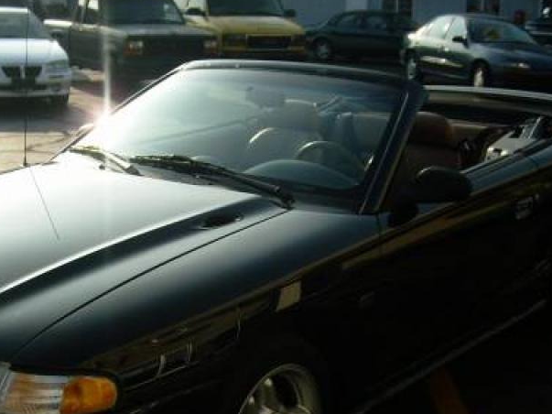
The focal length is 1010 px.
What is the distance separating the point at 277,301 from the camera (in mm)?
3199

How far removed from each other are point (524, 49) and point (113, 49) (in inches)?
286

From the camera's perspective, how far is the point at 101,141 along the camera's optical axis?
4.55 meters

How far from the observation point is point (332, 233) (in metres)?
3.56

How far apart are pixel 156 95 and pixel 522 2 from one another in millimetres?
27421

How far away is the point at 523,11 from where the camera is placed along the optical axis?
29.5 meters

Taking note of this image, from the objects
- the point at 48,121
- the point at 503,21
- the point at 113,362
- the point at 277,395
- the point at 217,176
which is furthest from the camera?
the point at 503,21

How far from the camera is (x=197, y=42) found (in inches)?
693

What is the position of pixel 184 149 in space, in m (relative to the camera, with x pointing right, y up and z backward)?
(-0.39, 0.24, -4.27)

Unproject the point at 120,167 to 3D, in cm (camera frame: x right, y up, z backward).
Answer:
(-65, 17, -419)

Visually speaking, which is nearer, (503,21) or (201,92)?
(201,92)

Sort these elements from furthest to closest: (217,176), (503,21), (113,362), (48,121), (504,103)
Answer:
(503,21), (48,121), (504,103), (217,176), (113,362)

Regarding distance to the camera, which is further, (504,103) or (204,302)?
(504,103)

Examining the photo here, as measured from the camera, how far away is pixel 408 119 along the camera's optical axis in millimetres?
4149

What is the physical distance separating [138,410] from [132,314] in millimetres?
280

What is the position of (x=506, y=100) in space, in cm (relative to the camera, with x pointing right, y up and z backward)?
(138, 64, -617)

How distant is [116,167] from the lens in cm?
421

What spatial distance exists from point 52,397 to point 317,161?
70.0 inches

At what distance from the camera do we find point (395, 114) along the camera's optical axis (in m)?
4.17

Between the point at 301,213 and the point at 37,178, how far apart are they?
3.95 ft

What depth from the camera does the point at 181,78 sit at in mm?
4874

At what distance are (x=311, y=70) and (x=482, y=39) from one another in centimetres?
1458

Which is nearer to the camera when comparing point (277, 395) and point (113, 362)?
point (113, 362)
